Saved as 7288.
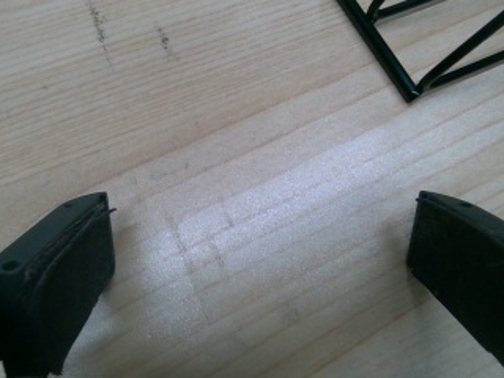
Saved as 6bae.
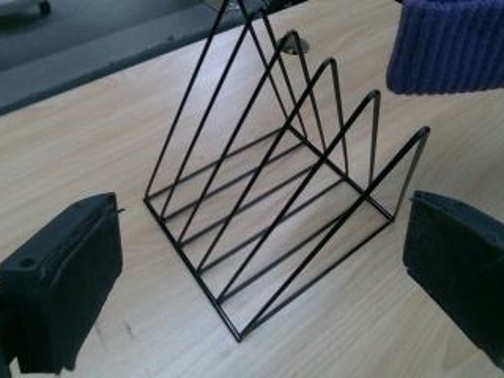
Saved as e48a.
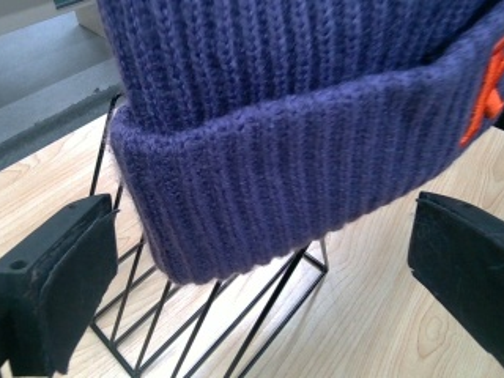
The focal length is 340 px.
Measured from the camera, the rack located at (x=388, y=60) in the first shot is 12.3 cm away.
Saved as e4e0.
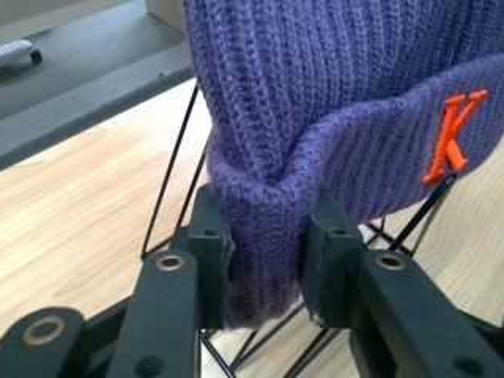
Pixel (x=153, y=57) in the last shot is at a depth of 158.9 cm.
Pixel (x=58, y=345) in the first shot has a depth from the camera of 6.3 cm.
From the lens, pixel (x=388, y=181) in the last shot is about 12.6 cm away.
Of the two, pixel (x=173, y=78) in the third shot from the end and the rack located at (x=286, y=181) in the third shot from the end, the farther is pixel (x=173, y=78) in the third shot from the end.
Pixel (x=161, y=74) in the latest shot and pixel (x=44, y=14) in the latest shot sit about 50.7 cm from each other.
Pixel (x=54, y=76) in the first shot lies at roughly 11.7 cm from the camera.
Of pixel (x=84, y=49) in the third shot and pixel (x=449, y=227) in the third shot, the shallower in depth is pixel (x=449, y=227) in the third shot.
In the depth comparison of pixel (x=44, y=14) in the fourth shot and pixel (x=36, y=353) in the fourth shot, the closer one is pixel (x=36, y=353) in the fourth shot.
